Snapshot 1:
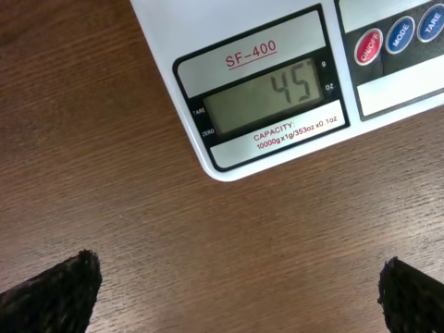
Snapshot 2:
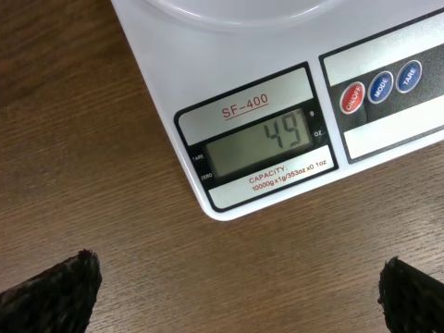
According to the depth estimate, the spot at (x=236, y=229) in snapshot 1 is 7 inches from the camera.
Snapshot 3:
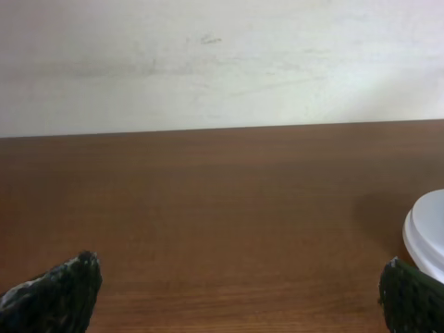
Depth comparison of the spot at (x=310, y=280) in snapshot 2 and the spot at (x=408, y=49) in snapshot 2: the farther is the spot at (x=310, y=280) in snapshot 2.
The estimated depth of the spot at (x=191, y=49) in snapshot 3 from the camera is 23 inches.
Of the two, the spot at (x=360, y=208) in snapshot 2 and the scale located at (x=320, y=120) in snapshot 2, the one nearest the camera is the scale located at (x=320, y=120) in snapshot 2.
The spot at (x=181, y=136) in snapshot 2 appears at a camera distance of 6 inches.
